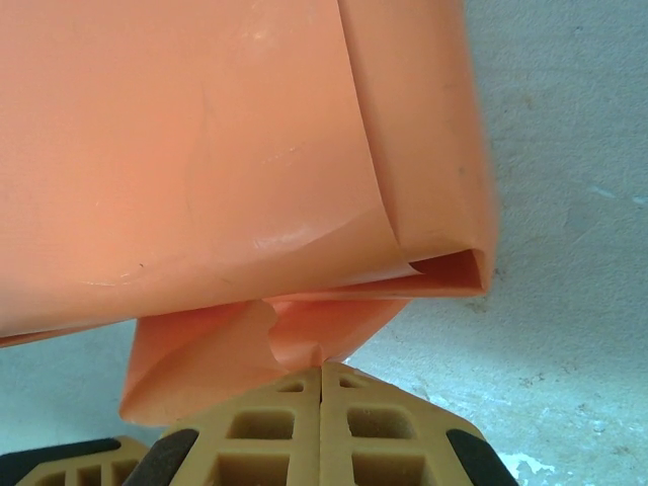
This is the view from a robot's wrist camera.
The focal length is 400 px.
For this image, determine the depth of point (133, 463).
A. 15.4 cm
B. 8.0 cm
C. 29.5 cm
A
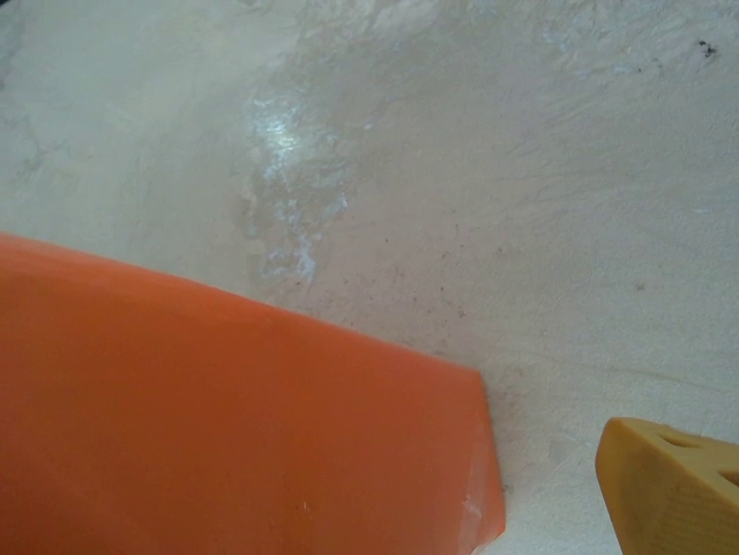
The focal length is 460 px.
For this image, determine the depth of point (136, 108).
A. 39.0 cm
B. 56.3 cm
A
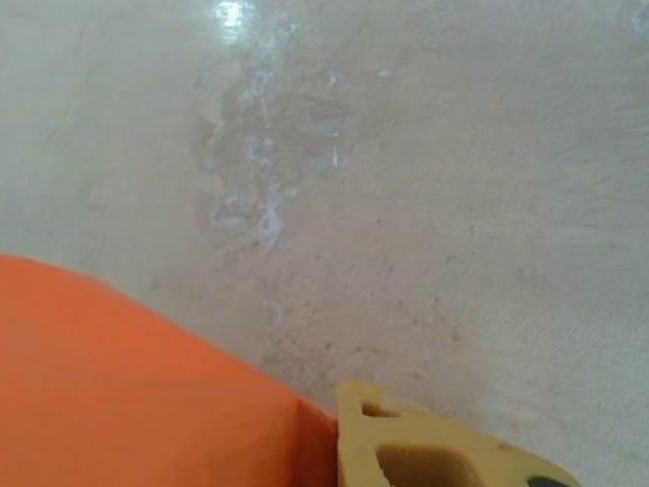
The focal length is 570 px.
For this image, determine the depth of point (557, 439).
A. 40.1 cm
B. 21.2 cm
B
